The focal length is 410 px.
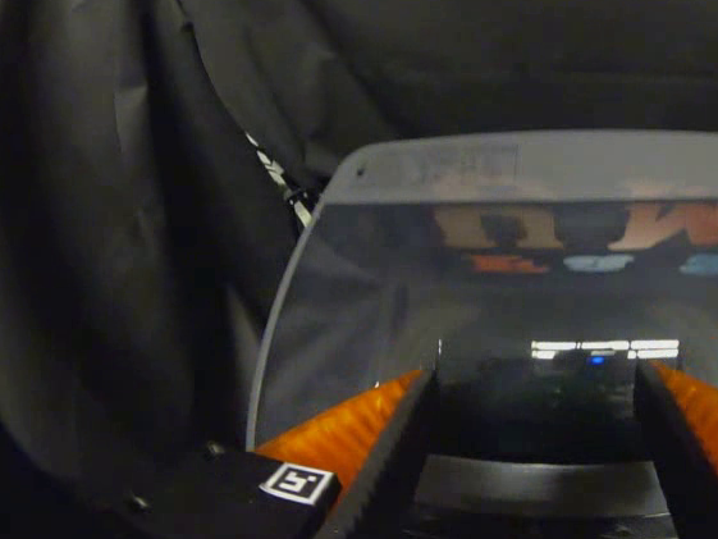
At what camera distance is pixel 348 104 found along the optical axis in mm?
652

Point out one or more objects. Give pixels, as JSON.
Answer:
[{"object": "cable", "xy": [282, 177]}, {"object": "top-loading washing machine", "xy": [558, 170]}]

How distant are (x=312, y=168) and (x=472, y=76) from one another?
0.342 metres

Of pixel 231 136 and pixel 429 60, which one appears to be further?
pixel 231 136

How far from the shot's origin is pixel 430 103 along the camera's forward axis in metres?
0.587

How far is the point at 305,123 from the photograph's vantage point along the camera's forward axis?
0.687 m

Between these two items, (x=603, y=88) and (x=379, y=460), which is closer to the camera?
(x=379, y=460)

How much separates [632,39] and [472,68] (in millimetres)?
230

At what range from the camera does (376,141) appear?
69.6 centimetres

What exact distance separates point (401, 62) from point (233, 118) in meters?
0.297

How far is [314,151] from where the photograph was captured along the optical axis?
0.725 m

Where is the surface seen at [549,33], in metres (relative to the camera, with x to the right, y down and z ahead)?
(0.217, -0.344, 0.400)

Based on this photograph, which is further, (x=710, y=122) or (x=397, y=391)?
(x=710, y=122)

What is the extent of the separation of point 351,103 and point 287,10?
0.717 ft

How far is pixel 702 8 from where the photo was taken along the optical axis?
25.9cm

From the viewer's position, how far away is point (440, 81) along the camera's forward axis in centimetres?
54.3

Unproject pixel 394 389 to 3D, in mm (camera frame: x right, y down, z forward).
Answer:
(10, 52, 150)

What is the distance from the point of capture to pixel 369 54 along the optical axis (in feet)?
1.821
